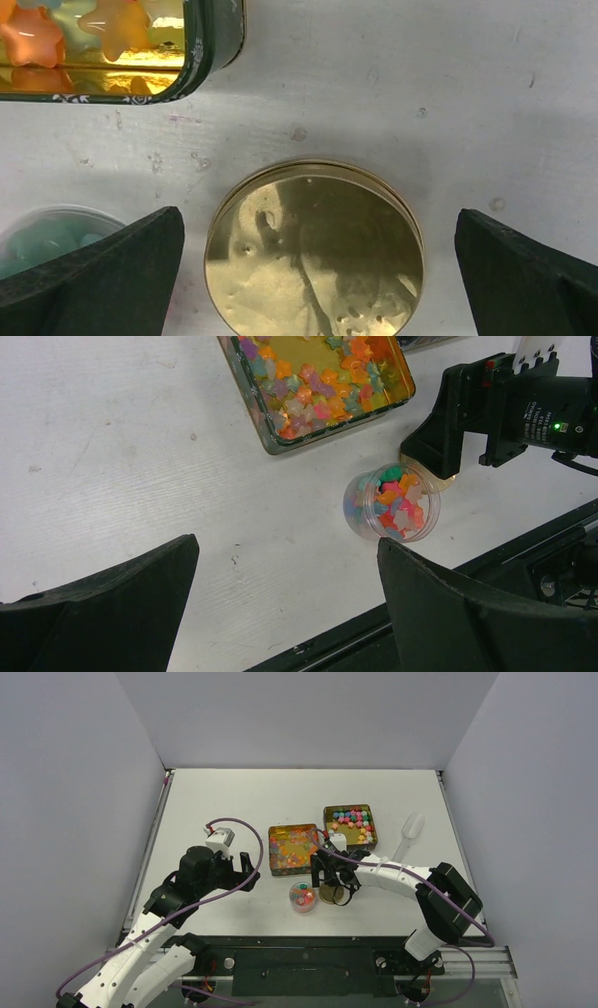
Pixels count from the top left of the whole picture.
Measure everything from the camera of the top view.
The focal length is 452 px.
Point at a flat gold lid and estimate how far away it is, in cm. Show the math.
Location: (314, 260)
Endpoints: (204, 260), (424, 260)
Size in pixels = 424 - 204 = 220 px
Physical size ≈ 8.1 cm
Distance = focal length · physical size / size in pixels = 452 · 8.1 / 220 = 16.6 cm
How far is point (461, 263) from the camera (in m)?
0.143
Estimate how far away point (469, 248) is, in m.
0.135
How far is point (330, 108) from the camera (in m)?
0.157
